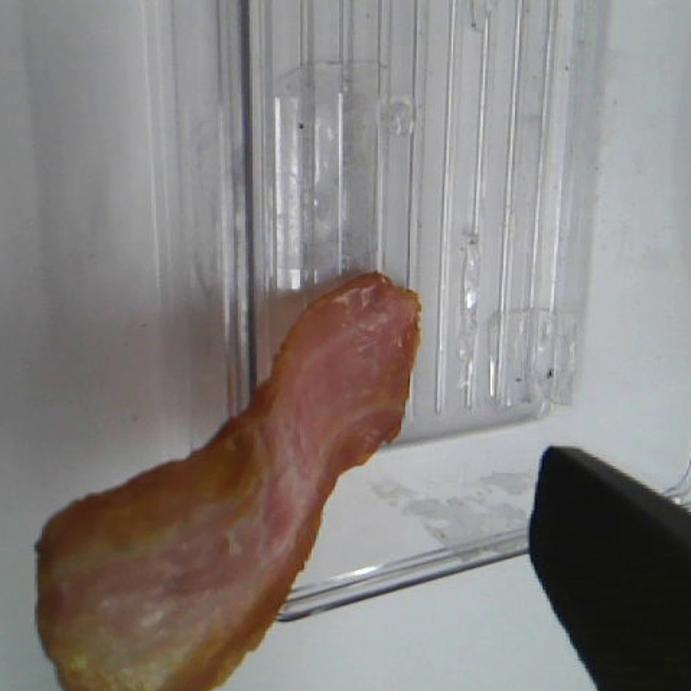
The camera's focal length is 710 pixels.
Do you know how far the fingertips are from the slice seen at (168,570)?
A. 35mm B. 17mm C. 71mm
B
